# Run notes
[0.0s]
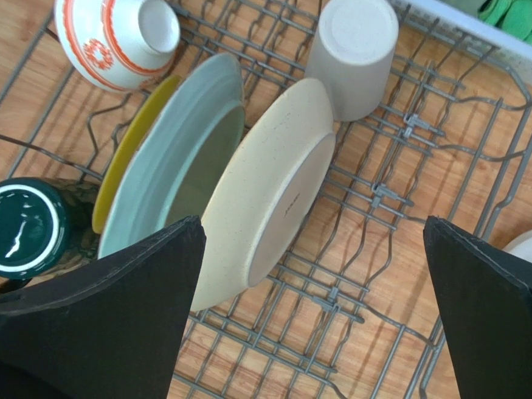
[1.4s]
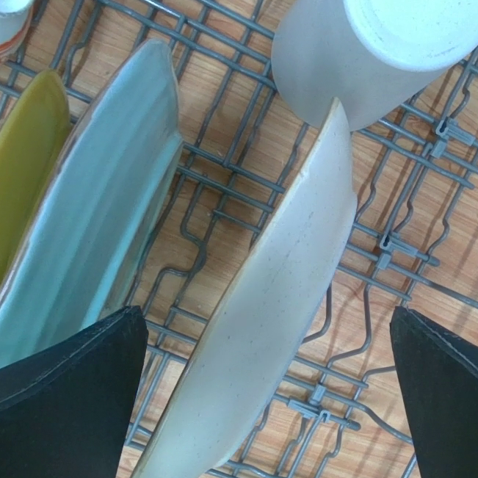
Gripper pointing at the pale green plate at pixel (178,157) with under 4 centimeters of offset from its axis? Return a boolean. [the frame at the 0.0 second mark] False
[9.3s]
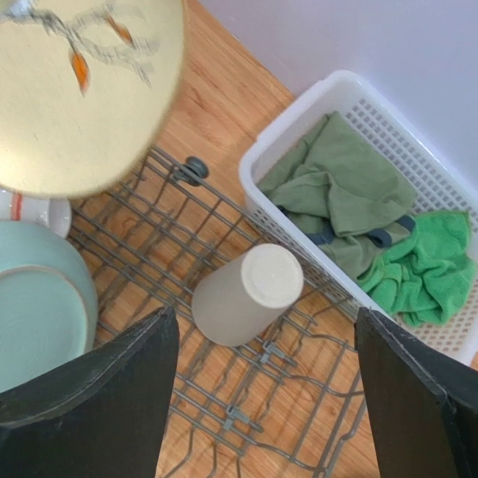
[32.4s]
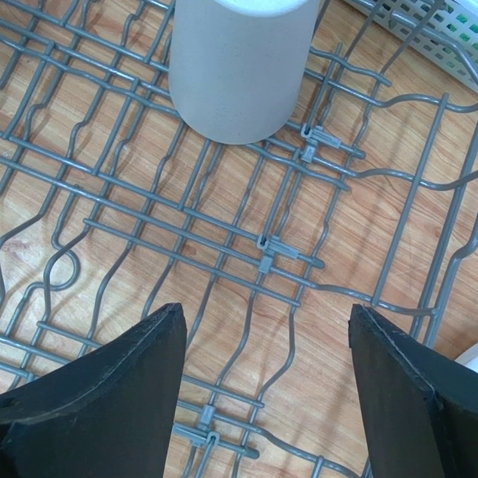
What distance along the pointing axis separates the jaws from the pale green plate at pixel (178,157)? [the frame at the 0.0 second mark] 8.4 centimeters
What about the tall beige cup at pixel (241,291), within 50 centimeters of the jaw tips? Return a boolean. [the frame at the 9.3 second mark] True
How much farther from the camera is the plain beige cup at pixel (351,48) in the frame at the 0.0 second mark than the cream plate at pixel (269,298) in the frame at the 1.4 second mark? 15.9 centimeters
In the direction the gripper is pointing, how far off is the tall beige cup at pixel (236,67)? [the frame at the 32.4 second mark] 13.5 centimeters
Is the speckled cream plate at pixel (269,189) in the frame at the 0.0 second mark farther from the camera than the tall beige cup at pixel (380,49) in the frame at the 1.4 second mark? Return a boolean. True
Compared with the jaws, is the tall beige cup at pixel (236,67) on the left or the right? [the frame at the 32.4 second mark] Left
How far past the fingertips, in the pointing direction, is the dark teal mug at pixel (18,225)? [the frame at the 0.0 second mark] 7.6 centimeters
